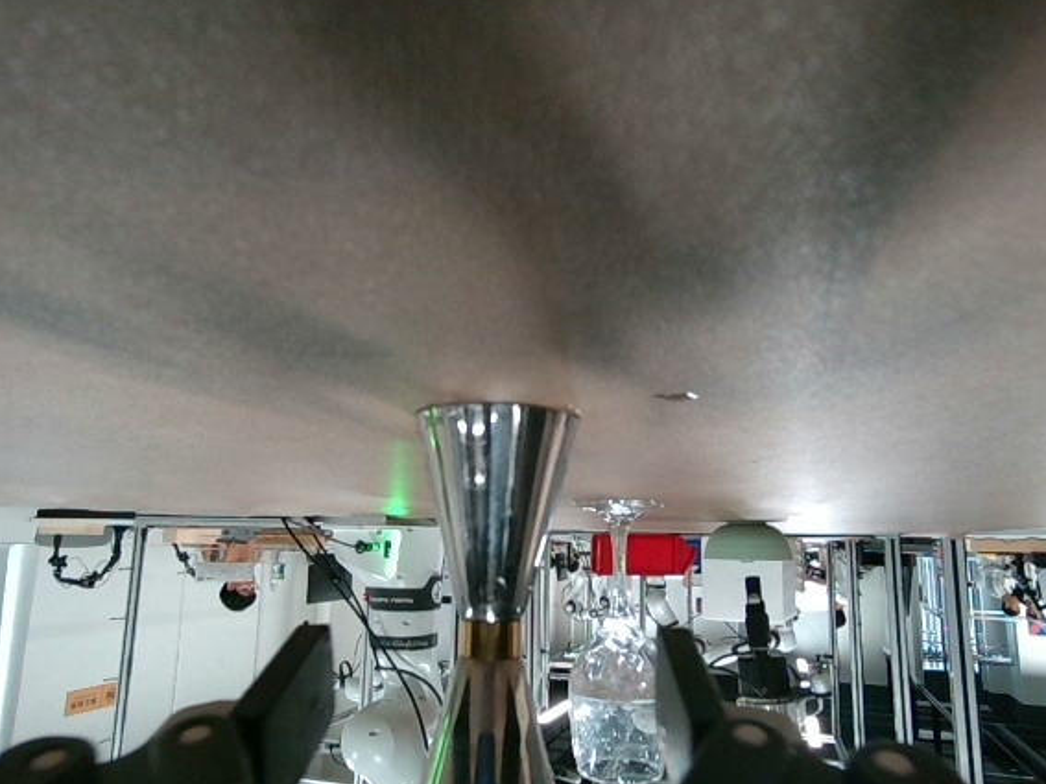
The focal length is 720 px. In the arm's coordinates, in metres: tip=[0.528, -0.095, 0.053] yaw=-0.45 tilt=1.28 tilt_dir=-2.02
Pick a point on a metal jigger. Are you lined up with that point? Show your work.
Metal jigger: at (497, 454)
Going straight down, the gripper lands at: (492, 640)
Error right in the picture ~ 0.001 m
Error up in the picture ~ 0.012 m
Picture right, in the arm's axes = (cos(yaw), sin(yaw)) = (cos(-0.45), sin(-0.45)) = (0.900, -0.435)
Picture up, in the arm's axes = (-sin(yaw), cos(yaw)) = (0.435, 0.900)
Move = error right * picture right + error up * picture up = 0.001 * (0.900, -0.435) + 0.012 * (0.435, 0.900) = (0.006, 0.010) m
Target = tip + move = (0.528, -0.095) + (0.006, 0.010) = (0.534, -0.085) m
Distance to move = sqrt(0.006**2 + 0.010**2) = 0.012 m
Lined up (within 0.02 m)? 0.012 < 0.02, so yes
